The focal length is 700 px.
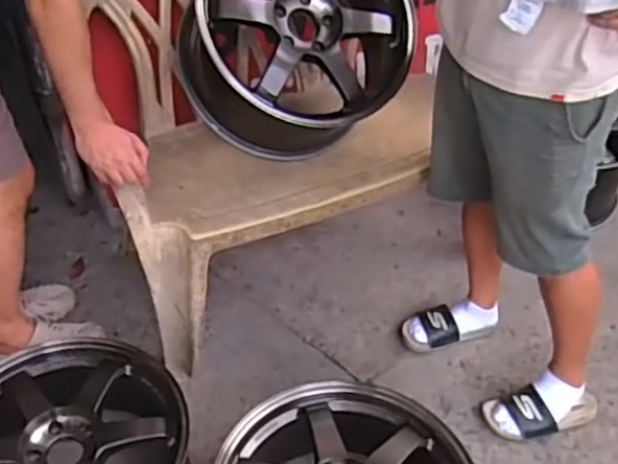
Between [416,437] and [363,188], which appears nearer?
[416,437]

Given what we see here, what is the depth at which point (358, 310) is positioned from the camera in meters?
1.916

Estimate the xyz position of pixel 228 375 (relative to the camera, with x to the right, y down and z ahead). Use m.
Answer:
(-0.208, 0.369, 1.772)

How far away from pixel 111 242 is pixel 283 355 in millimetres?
673

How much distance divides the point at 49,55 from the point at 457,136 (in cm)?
80.9

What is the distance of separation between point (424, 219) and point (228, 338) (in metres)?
0.753

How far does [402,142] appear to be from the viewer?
1820 millimetres

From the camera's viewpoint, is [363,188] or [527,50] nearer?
[527,50]

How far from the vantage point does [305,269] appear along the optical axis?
2038 millimetres

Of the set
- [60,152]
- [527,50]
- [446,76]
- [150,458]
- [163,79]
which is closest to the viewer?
[527,50]

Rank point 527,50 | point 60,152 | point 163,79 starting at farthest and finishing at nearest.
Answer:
point 60,152, point 163,79, point 527,50

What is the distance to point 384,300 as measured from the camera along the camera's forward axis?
1.943m

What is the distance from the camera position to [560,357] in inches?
63.48

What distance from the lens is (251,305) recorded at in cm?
193.0

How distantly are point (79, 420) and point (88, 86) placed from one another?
25.40 inches

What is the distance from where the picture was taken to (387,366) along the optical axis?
1809mm

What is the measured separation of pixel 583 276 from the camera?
1.496 metres

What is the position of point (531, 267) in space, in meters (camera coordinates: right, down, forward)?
(0.454, 0.073, 1.443)

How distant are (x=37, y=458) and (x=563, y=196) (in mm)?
1118

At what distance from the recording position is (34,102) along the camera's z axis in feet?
6.580

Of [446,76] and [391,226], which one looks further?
[391,226]

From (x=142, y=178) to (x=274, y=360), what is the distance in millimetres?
649

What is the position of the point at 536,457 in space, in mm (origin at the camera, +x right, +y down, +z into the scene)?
(517, 514, 1591)
